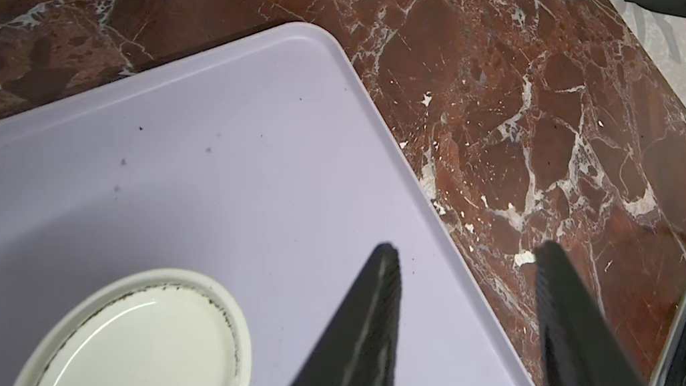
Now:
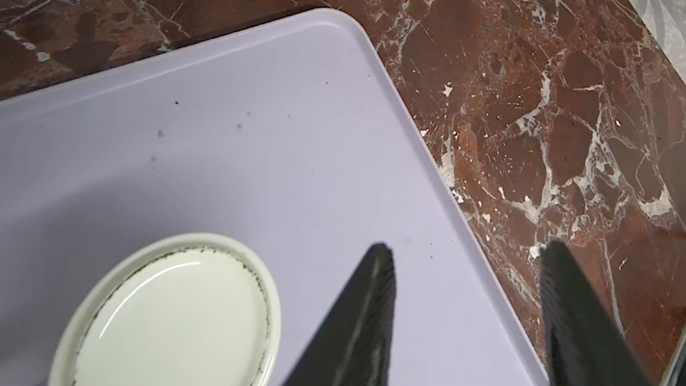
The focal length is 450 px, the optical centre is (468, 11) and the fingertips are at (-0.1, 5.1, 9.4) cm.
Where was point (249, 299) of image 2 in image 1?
[216, 335]
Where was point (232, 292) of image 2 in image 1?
[198, 330]
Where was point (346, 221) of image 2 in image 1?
[321, 238]
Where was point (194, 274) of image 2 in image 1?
[157, 314]
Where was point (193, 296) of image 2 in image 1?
[156, 335]
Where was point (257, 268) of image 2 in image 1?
[224, 302]
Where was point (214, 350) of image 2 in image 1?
out of view
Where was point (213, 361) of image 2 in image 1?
out of view
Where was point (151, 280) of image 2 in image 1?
[109, 323]
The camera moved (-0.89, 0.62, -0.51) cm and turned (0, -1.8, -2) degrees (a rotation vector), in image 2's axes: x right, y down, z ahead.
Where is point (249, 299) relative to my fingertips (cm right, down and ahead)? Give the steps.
In image 1: (216, 335)
Lens distortion: small
Without the rotation = (216, 335) rotated by (0, 1.8, 2) degrees = (223, 321)
Disparity in x = 223 − 249 = -26 px
Pixels from centre = 223 − 468 = -245 px
Depth = (focal length × move right − pixels from centre × move ahead) ÷ disparity = (450 × (-0.89) − (-245) × (-0.51)) ÷ (-26) = (-400.5 − 124.95) ÷ (-26) = -525.45 ÷ (-26) = 20.2 cm
Right of the camera ≈ -9.9 cm
Down from the camera ≈ 12.1 cm
From the fingertips = (right, down, depth) − fingertips = (-9.9, 12.1, 20.2) − (-0.1, 5.1, 9.4) = (-9.8, 7.0, 10.8) cm
If I closed now, would that point be between the fingertips? no
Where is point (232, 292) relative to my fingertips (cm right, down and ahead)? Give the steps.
In image 1: (198, 330)
Lens distortion: small
Without the rotation = (198, 330) rotated by (0, 1.8, 2) degrees = (206, 315)
Disparity in x = 206 − 232 = -26 px
Pixels from centre = 206 − 468 = -262 px
Depth = (focal length × move right − pixels from centre × move ahead) ÷ disparity = (450 × (-0.89) − (-262) × (-0.51)) ÷ (-26) = (-400.5 − 133.62) ÷ (-26) = -534.12 ÷ (-26) = 20.5 cm
Right of the camera ≈ -10.8 cm
Down from the camera ≈ 12.0 cm
From the fingertips = (right, down, depth) − fingertips = (-10.8, 12.0, 20.5) − (-0.1, 5.1, 9.4) = (-10.7, 6.9, 11.1) cm
If I closed now, would that point be between the fingertips? no
